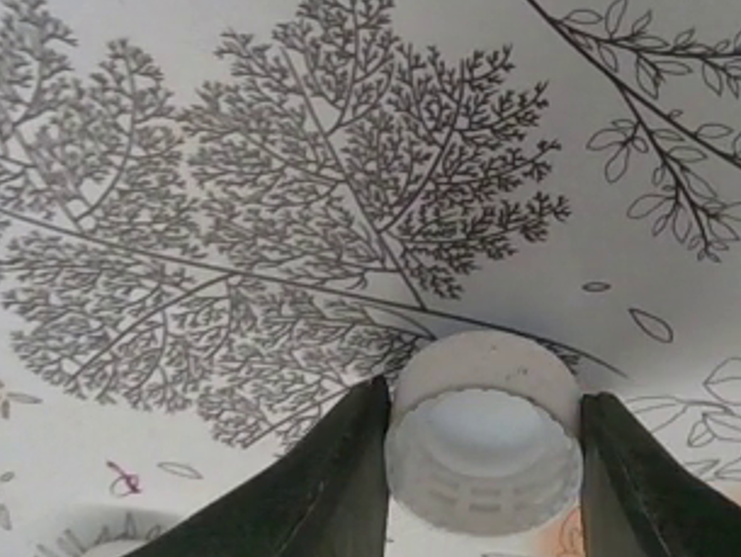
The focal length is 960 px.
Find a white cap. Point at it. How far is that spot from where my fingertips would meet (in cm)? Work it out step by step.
Where the fingertips would meet: at (484, 406), depth ~ 14.9 cm
White cap: at (482, 456), depth ~ 14.7 cm
Forward = object depth - fingertip depth = 14.7 - 14.9 = -0.2 cm
Right of the fingertips ~ 0.0 cm
Down from the fingertips ~ 0.7 cm
Straight-line distance = sqrt(forward**2 + right**2 + down**2) = sqrt((-0.2)**2 + 0.0**2 + 0.7**2) = 0.7 cm
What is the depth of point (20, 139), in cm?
13.3
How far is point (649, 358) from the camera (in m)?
0.150
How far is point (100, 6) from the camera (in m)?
0.121
